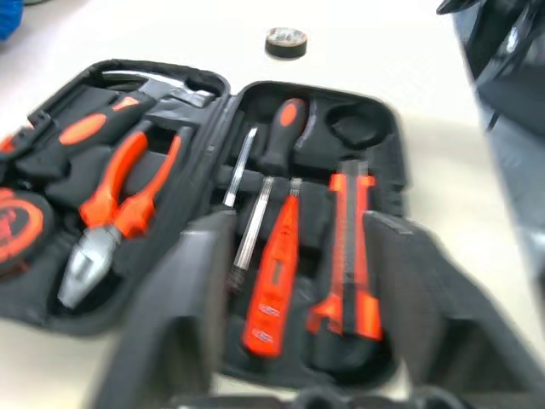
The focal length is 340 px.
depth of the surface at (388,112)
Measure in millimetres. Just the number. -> 286
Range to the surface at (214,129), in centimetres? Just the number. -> 26.3
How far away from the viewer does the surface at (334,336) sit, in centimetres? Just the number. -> 17.8
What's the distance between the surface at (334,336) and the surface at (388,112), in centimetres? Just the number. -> 19.6
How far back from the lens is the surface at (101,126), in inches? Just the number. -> 10.0
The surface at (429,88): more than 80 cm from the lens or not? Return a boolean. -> false
